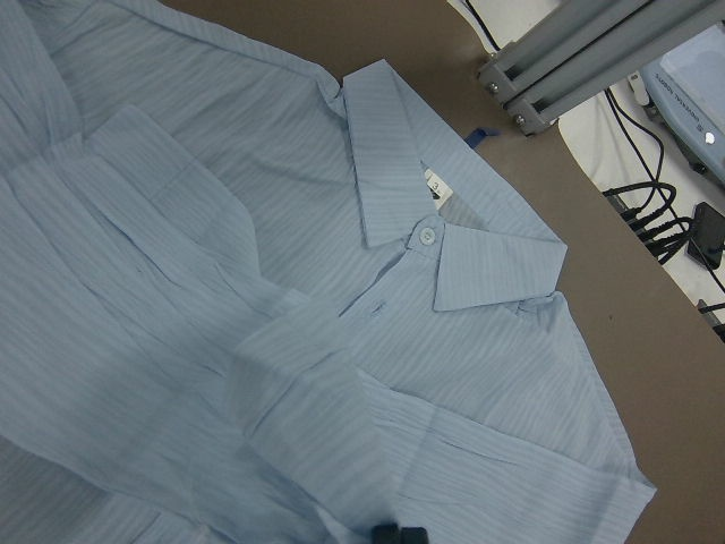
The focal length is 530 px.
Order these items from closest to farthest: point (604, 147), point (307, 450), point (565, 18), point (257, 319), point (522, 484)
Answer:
point (307, 450), point (257, 319), point (565, 18), point (522, 484), point (604, 147)

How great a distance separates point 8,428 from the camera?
24.0 cm

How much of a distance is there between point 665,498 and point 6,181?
508 mm

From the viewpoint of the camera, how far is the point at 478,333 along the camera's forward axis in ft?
1.231

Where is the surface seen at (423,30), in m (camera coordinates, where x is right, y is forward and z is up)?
(0.046, 0.402, 0.187)

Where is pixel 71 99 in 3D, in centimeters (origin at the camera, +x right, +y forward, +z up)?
(-16.4, 29.6, 9.9)

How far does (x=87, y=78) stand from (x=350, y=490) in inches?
10.61

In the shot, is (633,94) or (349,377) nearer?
(349,377)

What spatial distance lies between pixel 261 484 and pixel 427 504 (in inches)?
5.50

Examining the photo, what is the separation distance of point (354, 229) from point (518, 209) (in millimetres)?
140

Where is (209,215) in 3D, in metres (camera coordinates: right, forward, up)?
(-0.092, 0.315, 0.035)

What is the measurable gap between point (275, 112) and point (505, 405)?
0.256 m

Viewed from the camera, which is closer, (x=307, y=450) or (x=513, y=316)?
(x=307, y=450)

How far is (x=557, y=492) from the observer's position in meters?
0.379

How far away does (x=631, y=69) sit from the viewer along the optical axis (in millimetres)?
332

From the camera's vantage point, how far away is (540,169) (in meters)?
0.425

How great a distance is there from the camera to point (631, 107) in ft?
2.095

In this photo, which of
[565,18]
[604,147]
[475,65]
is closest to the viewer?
[565,18]

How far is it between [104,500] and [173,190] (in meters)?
0.170

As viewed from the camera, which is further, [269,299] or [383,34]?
[383,34]

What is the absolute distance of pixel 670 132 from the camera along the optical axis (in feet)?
2.151

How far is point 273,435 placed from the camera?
201 mm

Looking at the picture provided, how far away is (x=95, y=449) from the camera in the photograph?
0.256 metres
